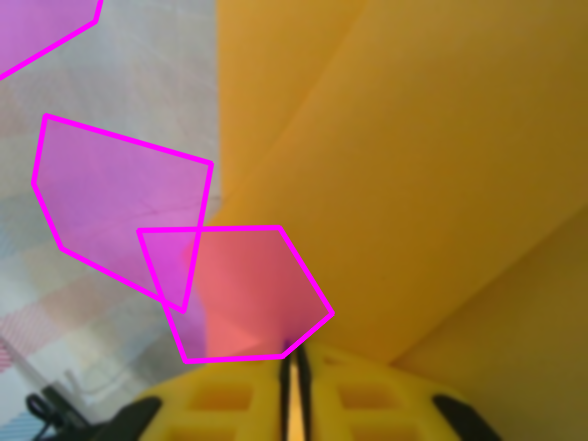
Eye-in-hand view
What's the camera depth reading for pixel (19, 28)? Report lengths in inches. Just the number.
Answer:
4.6
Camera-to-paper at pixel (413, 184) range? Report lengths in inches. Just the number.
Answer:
2.2
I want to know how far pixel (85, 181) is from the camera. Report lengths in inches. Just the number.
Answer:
5.2
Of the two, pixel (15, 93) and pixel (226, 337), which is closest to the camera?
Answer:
pixel (226, 337)
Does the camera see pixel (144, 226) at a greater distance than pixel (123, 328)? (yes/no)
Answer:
No.
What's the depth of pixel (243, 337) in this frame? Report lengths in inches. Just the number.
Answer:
4.1
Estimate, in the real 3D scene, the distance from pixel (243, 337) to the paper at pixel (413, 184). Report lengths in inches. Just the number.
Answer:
2.8
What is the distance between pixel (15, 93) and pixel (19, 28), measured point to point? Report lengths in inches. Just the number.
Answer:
1.3
